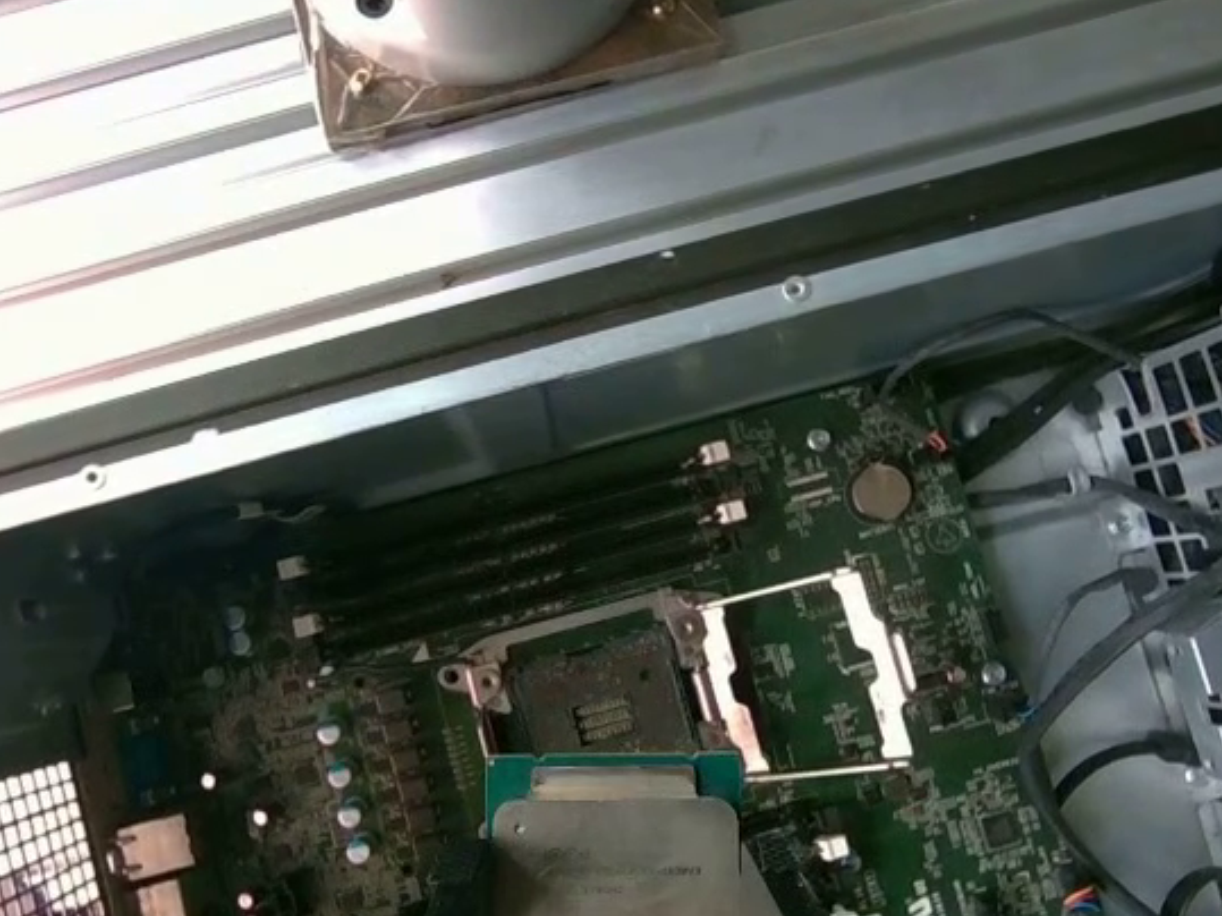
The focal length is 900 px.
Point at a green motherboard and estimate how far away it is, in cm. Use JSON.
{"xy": [298, 658], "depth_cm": 31.3}
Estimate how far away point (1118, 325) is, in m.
0.316
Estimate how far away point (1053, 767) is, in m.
0.318
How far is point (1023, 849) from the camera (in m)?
0.306
